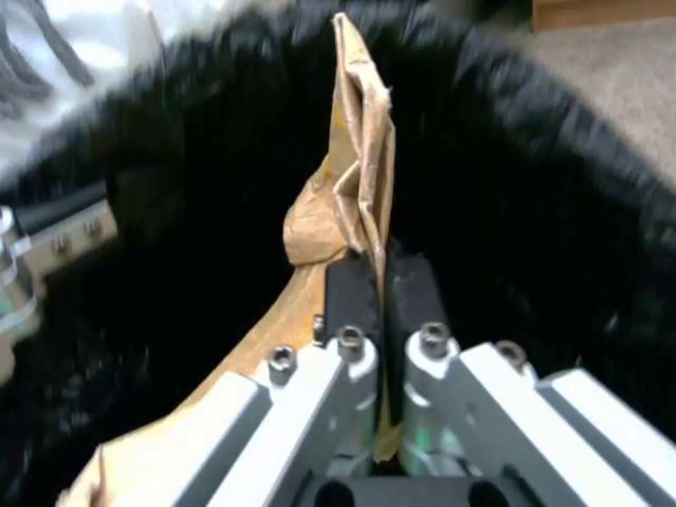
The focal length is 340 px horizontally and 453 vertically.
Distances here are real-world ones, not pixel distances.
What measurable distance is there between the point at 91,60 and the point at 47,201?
0.332m

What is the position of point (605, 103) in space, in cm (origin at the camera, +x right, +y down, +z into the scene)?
(51.3, -21.9, 65.9)

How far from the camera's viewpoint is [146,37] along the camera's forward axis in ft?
1.394

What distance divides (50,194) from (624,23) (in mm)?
1134

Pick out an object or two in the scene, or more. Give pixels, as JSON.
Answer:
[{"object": "creased tan paper bag", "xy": [360, 176]}]

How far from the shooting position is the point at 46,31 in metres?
0.362

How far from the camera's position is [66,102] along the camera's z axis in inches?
15.17

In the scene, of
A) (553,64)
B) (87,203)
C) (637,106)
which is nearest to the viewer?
(87,203)

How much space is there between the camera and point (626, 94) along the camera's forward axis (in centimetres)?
65.3

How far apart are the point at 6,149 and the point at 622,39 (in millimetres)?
1143

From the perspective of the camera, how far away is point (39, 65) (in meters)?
0.365

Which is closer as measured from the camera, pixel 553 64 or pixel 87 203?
pixel 87 203

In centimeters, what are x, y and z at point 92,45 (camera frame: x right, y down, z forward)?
(-28.0, -17.8, 38.6)

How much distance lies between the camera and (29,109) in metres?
0.369

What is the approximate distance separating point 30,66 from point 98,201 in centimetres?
33.6

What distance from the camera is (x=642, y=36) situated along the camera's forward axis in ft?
2.532

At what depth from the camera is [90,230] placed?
0.474 ft
